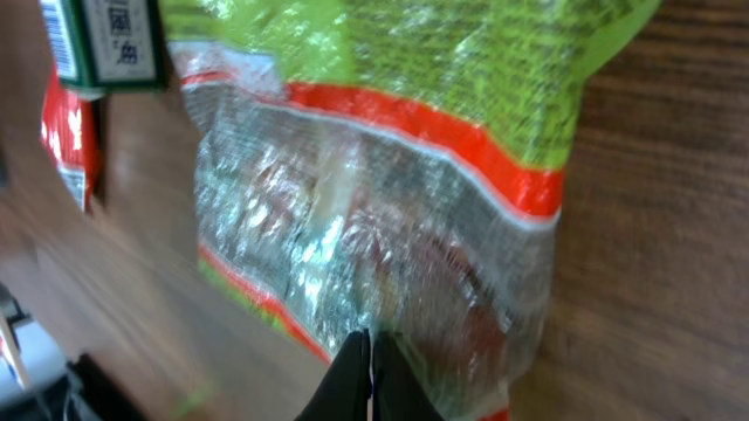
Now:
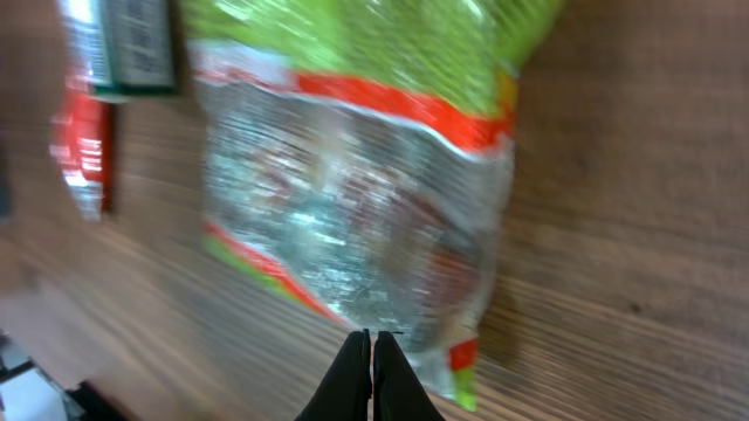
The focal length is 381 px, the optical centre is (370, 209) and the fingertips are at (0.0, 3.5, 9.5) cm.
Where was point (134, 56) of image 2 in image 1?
[108, 46]
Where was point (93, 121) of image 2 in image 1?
[76, 112]
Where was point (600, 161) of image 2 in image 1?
[672, 253]
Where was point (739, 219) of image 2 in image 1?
out of view
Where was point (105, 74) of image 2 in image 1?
[69, 64]
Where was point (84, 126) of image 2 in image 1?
[70, 117]
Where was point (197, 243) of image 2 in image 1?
[189, 251]
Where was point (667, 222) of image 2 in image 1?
[746, 338]
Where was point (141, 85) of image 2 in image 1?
[114, 80]
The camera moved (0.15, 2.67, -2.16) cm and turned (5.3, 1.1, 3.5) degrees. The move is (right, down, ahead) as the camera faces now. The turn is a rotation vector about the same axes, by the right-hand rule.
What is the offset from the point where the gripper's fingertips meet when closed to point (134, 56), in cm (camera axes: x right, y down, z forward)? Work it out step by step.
Same point in image 1: (108, 46)
Lens distortion: small
Without the rotation = (108, 46) rotated by (-5.3, -1.1, -3.5) degrees = (98, 100)
Shift in y = 100 - 56 = 44 px
Pixels from centre = 100 - 209 = -109 px
Depth = (focal length * move down - pixels from centre * move ahead) / shift = (381 * 2.67 - (-109) * (-2.16)) / 44 = (1017.27 - 235.44) / 44 = 781.83 / 44 = 17.8 cm
Right of the camera ≈ -11.2 cm
Down from the camera ≈ -7.2 cm
From the fingertips = (right, down, depth) - fingertips = (-11.2, -7.2, 17.8) - (0.0, 3.5, 9.5) = (-11.2, -10.7, 8.3) cm
Would closing now pinch that exact spot? no
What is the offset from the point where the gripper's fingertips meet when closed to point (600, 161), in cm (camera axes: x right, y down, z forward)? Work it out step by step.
Same point in image 1: (672, 253)
Lens distortion: small
Without the rotation = (672, 253) rotated by (-5.3, -1.1, -3.5) degrees = (667, 270)
Shift in y = 270 - 161 = 109 px
Pixels from centre = 270 - 209 = 61 px
Depth = (focal length * move down - pixels from centre * move ahead) / shift = (381 * 2.67 - 61 * (-2.16)) / 109 = (1017.27 - (-131.76)) / 109 = 1149.03 / 109 = 10.5 cm
Right of the camera = (x - centre x) * depth / focal length = (600 - 370) * 10.5 / 381 = 6.3 cm
Down from the camera = (y - centre y) * depth / focal length = (161 - 209) * 10.5 / 381 = -1.3 cm
From the fingertips = (right, down, depth) - fingertips = (6.3, -1.3, 10.5) - (0.0, 3.5, 9.5) = (6.3, -4.8, 1.0) cm
Would closing now pinch that exact spot? no
